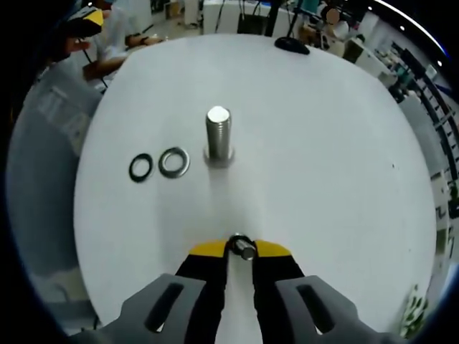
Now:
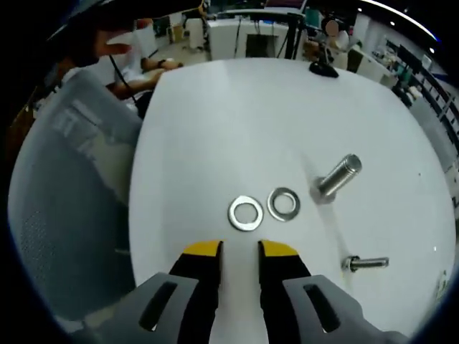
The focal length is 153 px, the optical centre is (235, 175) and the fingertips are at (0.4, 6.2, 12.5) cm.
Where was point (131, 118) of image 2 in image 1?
[94, 97]
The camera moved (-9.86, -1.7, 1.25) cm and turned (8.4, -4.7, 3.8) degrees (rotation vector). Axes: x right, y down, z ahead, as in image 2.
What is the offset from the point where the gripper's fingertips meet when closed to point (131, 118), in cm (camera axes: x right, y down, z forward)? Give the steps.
In image 1: (94, 97)
Lens distortion: too large to triangulate
Estimated depth ≈ 20.2 cm
Right of the camera ≈ -17.6 cm
Down from the camera ≈ -9.7 cm
From the fingertips = (right, down, depth) − fingertips = (-17.6, -9.7, 20.2) − (0.4, 6.2, 12.5) = (-18.0, -15.9, 7.7) cm
Would the fingertips close on that exact spot? no
